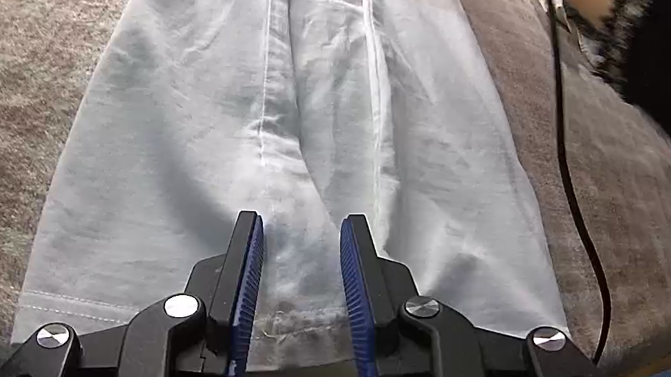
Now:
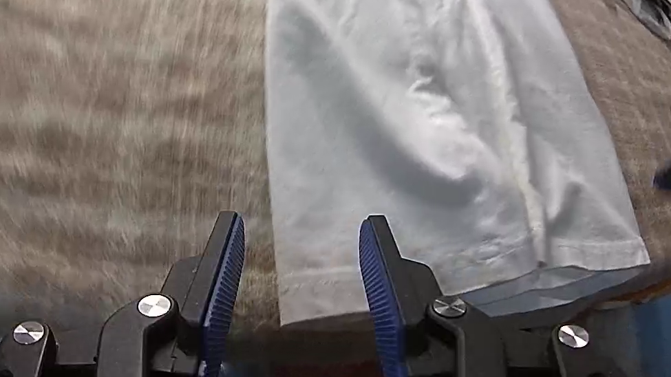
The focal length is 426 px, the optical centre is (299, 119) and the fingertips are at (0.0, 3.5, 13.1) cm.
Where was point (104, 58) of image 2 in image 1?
out of view
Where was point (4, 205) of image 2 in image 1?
out of view
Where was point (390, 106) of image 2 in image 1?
[208, 140]
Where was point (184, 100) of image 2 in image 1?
[6, 109]
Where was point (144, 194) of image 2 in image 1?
out of view
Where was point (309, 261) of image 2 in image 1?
[49, 285]
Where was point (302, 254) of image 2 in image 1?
[45, 275]
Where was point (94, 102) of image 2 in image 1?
out of view
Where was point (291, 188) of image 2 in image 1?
[59, 208]
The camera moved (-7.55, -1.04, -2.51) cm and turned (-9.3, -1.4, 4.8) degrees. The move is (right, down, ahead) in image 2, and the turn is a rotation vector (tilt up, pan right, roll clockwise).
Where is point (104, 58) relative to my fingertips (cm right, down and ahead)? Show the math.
Match in image 1: out of view, so can't triangulate
Estimated depth ≈ 18.0 cm
Right of the camera ≈ -9.0 cm
Down from the camera ≈ -2.8 cm
Offset = (right, down, depth) - fingertips = (-9.0, -2.8, 18.0) - (0.0, 3.5, 13.1) = (-9.0, -6.3, 4.9) cm
Is that point where the fingertips would close? no
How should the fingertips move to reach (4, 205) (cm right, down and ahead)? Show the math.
Match in image 1: out of view, so can't triangulate
Estimated depth ≈ 13.6 cm
Right of the camera ≈ -11.7 cm
Down from the camera ≈ 3.4 cm
Offset = (right, down, depth) - fingertips = (-11.7, 3.4, 13.6) - (0.0, 3.5, 13.1) = (-11.7, -0.1, 0.5) cm
Is that point where the fingertips would close? no
